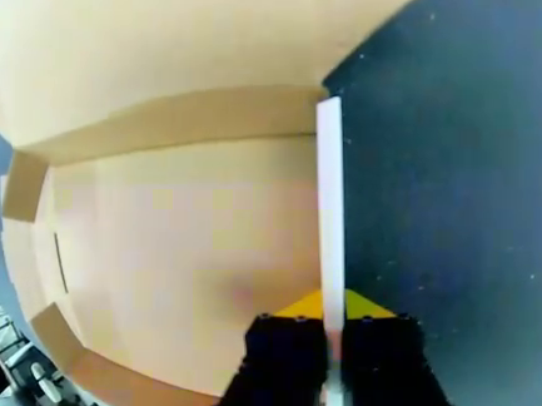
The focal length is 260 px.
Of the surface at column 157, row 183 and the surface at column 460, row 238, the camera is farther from the surface at column 157, row 183.
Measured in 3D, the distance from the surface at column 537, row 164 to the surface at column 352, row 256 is 0.107 metres.
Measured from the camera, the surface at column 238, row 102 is 0.108 metres away.
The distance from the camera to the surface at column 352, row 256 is 0.102 metres.
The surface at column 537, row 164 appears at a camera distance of 0.077 metres.
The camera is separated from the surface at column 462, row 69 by 0.084 metres.
